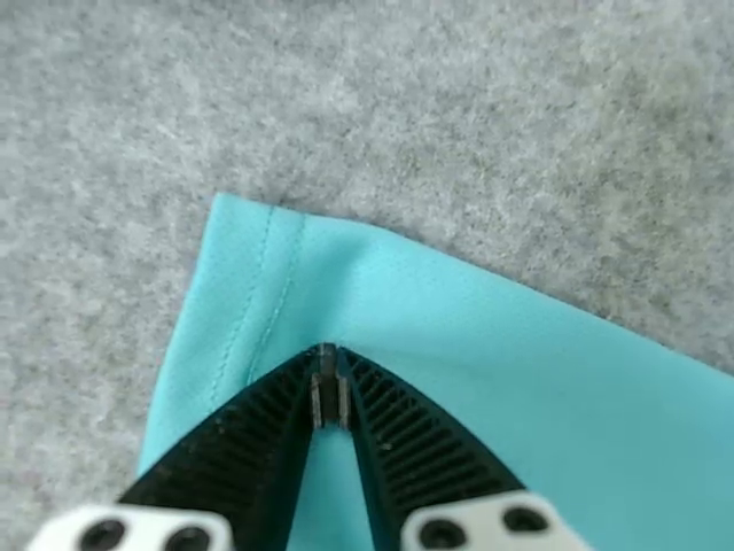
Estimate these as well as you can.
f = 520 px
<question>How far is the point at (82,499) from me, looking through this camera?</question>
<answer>Close to 0.123 m.</answer>
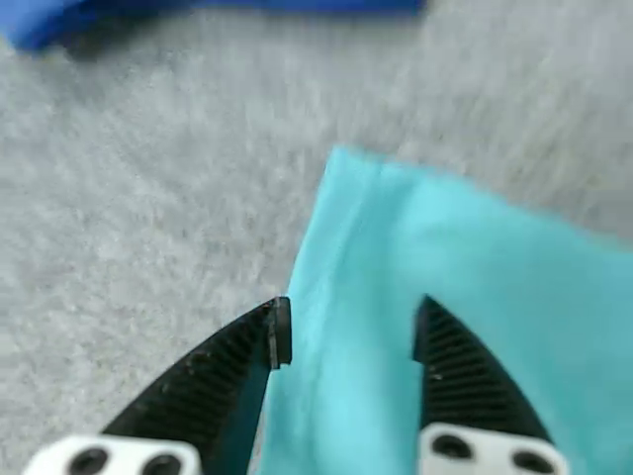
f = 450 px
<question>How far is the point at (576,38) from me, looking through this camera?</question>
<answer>Close to 0.179 m.</answer>
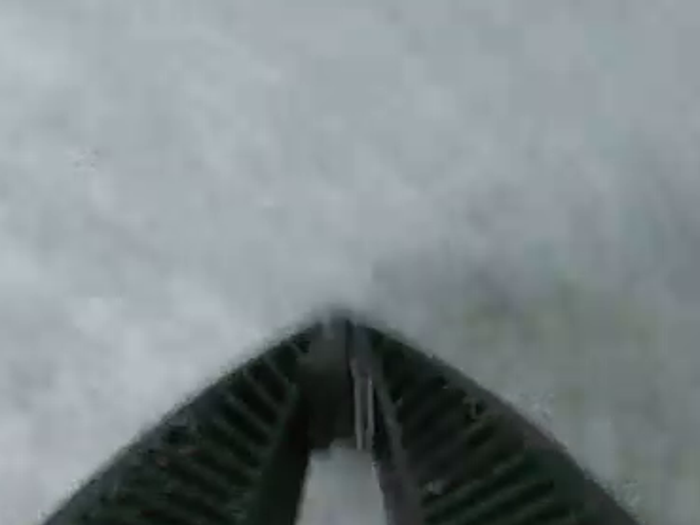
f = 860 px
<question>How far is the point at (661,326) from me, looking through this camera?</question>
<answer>Close to 0.137 m.</answer>
